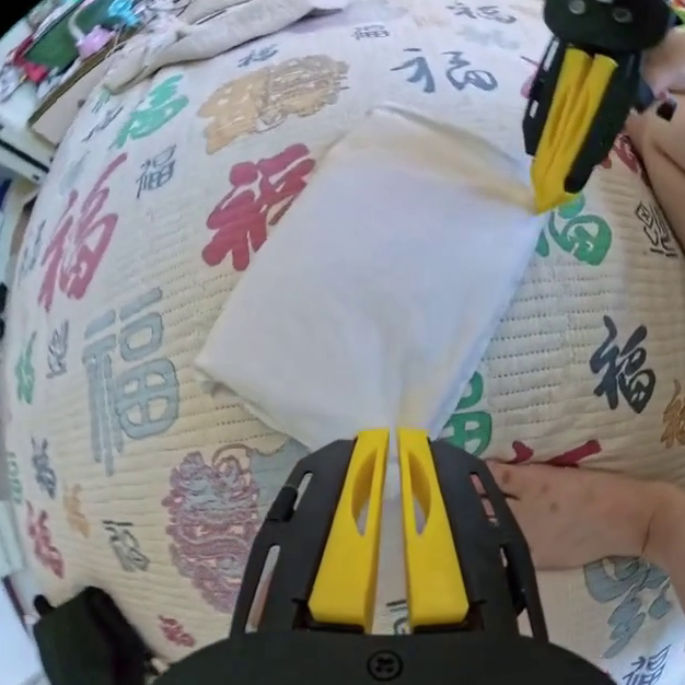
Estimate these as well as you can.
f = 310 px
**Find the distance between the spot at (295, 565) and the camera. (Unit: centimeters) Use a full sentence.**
The spot at (295, 565) is at a depth of 6.1 centimeters.

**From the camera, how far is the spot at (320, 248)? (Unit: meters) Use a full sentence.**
From where the picture was taken, the spot at (320, 248) is about 0.207 meters away.

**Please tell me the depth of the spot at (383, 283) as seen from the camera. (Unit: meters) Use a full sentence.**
The spot at (383, 283) is at a depth of 0.197 meters.

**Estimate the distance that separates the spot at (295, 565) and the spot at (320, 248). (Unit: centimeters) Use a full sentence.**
Taking depth into account, the spot at (295, 565) and the spot at (320, 248) are 18.6 centimeters apart.

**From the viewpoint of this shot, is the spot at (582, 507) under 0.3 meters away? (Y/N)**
Y

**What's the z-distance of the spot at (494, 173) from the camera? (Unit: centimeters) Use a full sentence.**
The estimated depth of the spot at (494, 173) from the camera is 20.6 centimeters.

